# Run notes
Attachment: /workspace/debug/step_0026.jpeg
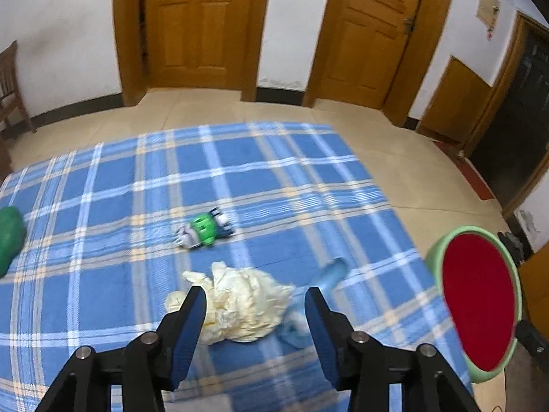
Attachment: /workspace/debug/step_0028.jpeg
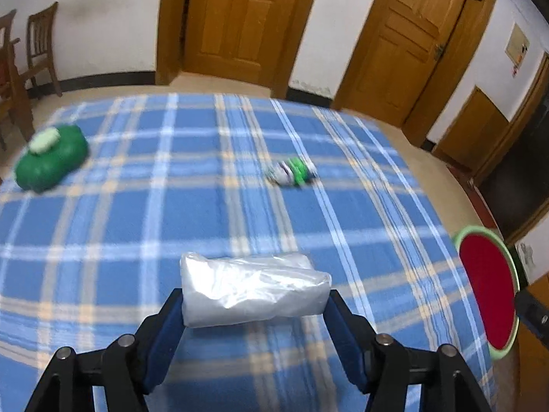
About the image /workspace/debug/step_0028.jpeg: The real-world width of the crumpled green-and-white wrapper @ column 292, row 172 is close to 3 centimeters.
